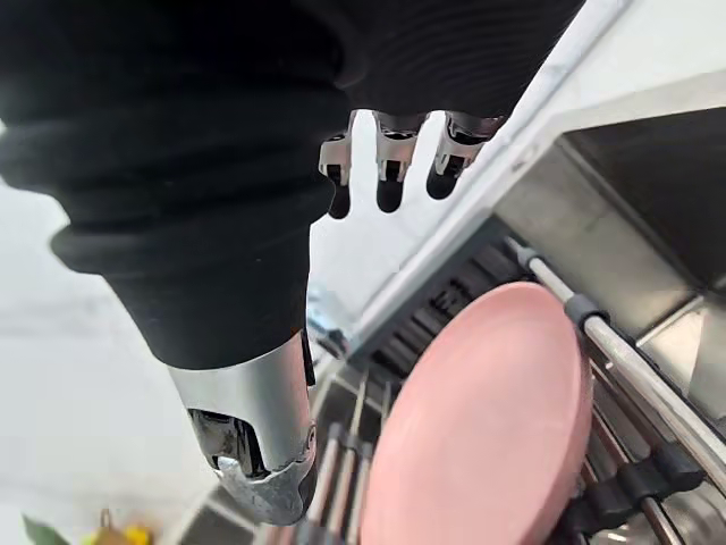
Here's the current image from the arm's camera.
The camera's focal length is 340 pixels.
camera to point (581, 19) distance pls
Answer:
397mm
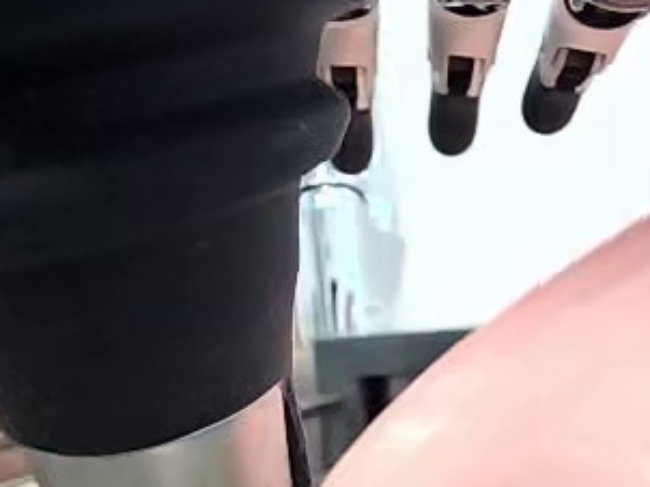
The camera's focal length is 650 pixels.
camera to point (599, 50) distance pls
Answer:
135mm
